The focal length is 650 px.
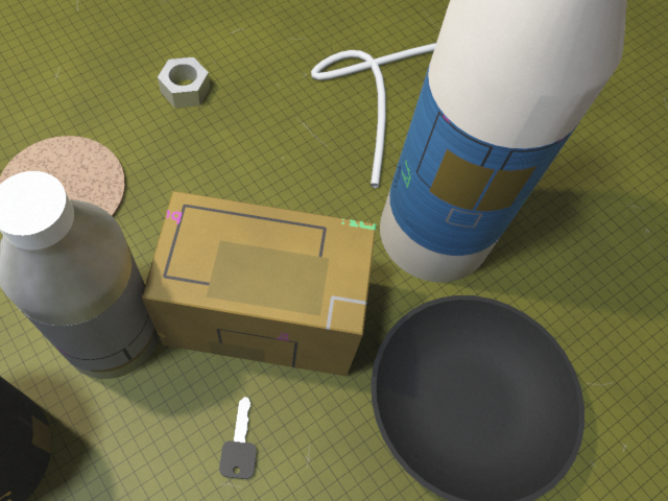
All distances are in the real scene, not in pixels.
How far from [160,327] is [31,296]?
3.66 inches

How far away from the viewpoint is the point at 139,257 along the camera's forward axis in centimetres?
41.8

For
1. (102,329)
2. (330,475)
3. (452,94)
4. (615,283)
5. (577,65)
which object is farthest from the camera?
(615,283)

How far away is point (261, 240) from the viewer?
1.132 ft

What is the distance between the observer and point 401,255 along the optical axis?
42.0 centimetres

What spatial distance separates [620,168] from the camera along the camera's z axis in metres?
0.486

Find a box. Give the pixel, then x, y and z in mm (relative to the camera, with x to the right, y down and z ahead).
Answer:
(260, 283), at (-38, 17, 334)

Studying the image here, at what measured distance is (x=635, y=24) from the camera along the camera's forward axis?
1.823ft

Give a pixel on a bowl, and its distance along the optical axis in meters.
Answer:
(477, 401), 0.392 meters

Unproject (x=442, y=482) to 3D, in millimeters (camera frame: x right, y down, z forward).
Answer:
(59, 127, 356)

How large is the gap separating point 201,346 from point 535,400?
0.663 feet

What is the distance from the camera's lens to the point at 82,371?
0.372m

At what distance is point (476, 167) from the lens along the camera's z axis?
314 millimetres

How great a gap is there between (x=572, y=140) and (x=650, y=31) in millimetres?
144

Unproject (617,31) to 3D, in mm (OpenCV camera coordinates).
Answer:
(111, -86, 260)

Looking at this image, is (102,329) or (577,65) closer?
(577,65)

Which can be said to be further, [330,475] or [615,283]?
[615,283]

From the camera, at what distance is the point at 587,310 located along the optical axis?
43.1 cm

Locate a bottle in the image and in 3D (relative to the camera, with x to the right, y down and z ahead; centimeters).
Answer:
[72,276], at (-11.5, 1.1, 27.7)

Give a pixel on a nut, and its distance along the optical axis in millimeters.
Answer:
(183, 72), 481 millimeters

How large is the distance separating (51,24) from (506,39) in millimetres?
392
